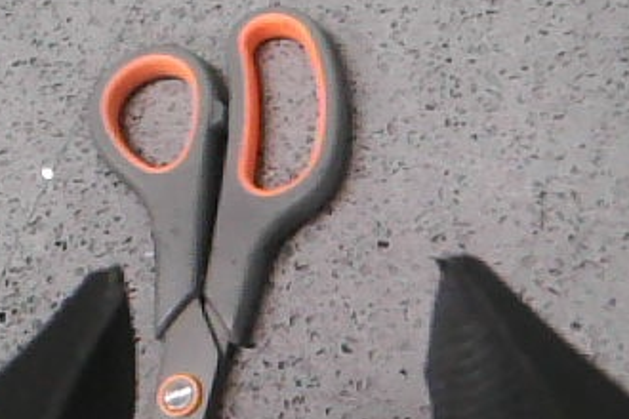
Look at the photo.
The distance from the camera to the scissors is 25.2 cm.
